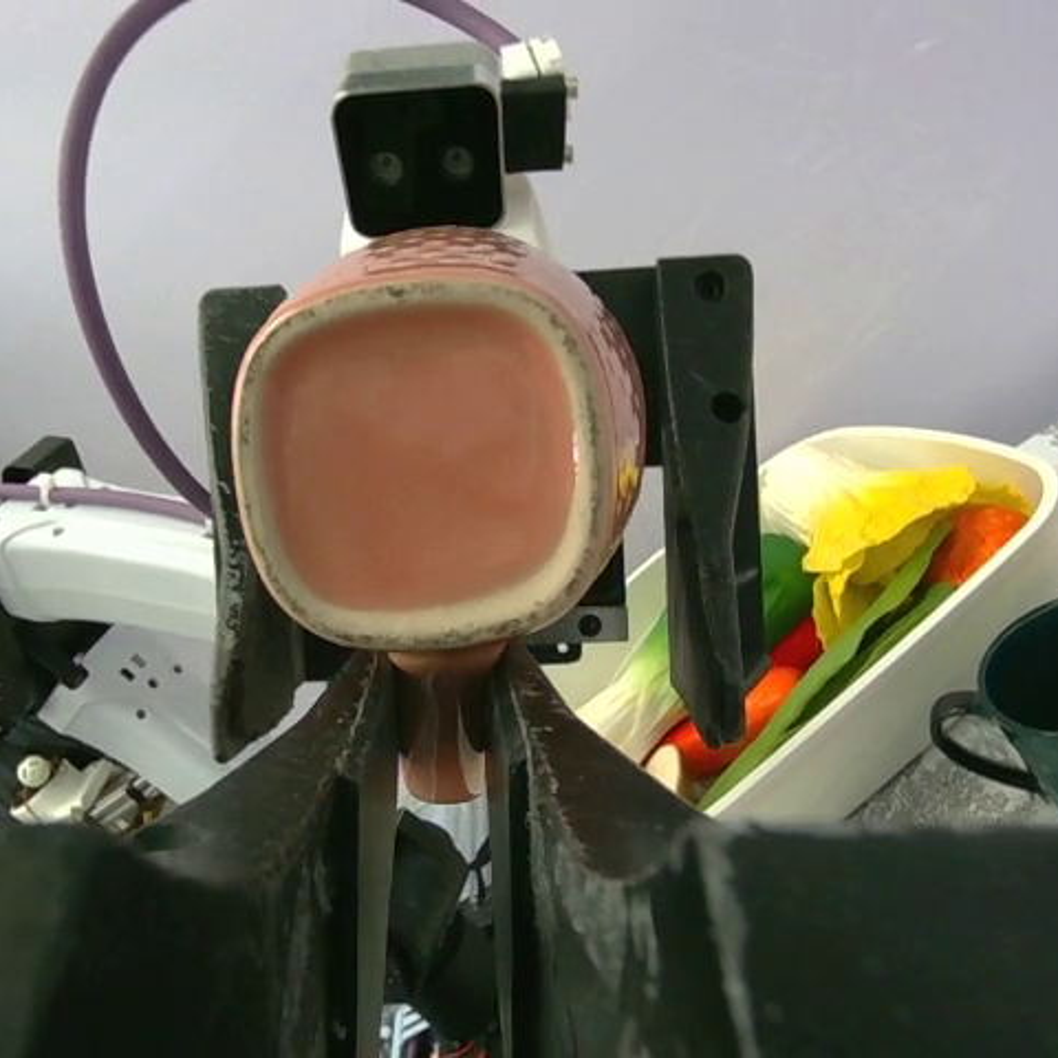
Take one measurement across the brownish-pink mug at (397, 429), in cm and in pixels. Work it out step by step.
Physical span: about 4.6 cm
Opposite edges: (243, 368), (624, 520)
Span in pixels = sqrt((624 - 243)^2 + (520 - 368)^2) = 410 px
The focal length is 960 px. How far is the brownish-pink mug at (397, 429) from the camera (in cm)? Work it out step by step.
Distance = focal length * physical span / span in pixels = 960 * 4.6 / 410 = 10.8 cm
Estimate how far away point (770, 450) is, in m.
0.77
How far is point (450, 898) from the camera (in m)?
0.54
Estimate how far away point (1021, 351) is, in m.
0.73
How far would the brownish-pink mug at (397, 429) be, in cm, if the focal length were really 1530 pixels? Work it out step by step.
Distance = focal length * physical span / span in pixels = 1530 * 4.6 / 410 = 17.2 cm
